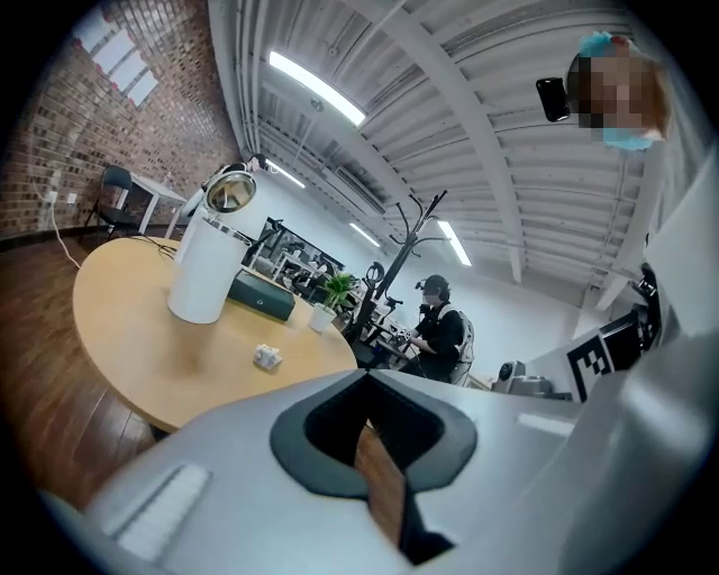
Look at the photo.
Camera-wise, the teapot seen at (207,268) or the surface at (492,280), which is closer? the teapot seen at (207,268)
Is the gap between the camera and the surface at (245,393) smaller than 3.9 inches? no
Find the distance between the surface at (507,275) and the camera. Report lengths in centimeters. approximately 277.2 centimeters
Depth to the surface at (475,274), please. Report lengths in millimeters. approximately 3268 millimeters
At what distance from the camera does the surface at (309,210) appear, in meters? approximately 4.611 meters
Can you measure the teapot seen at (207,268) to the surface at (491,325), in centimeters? approximately 369.7 centimeters
